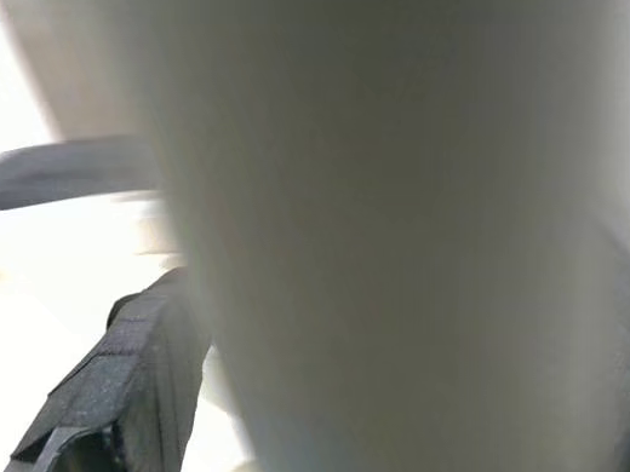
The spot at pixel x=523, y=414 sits 1.8 inches from the camera.
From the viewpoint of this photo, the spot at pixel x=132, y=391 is 2.5 inches away.
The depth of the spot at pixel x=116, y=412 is 2.4 inches.
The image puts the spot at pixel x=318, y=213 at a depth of 1.9 inches.
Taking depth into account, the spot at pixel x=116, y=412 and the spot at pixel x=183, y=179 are 1.2 inches apart.
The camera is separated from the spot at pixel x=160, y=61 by 2.6 inches.
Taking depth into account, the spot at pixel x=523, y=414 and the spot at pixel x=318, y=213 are 1.1 inches apart.
